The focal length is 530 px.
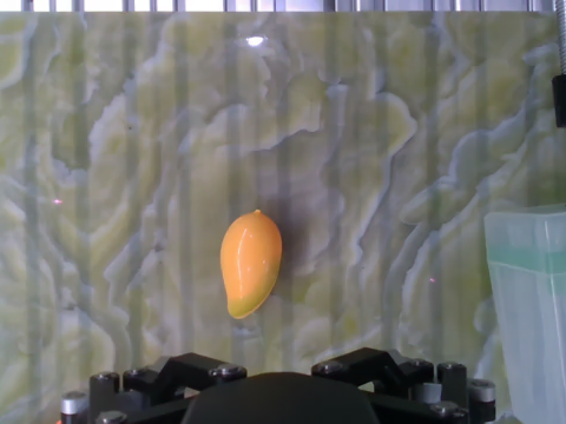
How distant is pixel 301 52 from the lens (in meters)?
0.425

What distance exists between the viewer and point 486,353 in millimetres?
428

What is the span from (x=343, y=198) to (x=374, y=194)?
0.025 metres

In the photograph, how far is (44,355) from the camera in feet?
1.392

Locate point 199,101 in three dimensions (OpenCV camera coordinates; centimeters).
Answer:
(-6.6, -8.8, 42.4)

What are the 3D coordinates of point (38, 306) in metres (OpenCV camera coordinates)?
(-0.192, 0.075, 0.424)

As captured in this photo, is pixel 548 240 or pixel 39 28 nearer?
pixel 548 240

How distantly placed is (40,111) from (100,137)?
51mm

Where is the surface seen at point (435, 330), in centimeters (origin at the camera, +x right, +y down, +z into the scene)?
(12.2, 9.5, 42.7)

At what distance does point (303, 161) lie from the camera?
425 mm

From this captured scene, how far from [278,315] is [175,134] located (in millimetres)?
166

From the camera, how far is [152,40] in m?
0.424

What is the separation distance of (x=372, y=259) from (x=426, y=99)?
0.136 metres

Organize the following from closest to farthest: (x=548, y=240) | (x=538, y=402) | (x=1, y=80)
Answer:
(x=548, y=240), (x=538, y=402), (x=1, y=80)

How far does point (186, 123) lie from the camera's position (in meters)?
0.424

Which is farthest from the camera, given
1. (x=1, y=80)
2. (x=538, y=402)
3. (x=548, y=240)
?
(x=1, y=80)

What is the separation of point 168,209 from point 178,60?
0.118m

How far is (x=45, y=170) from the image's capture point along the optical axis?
0.423 meters

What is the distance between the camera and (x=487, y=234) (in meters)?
0.417

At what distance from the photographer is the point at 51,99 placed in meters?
0.423

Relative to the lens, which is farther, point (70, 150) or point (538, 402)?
point (70, 150)

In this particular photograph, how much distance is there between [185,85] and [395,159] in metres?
0.178
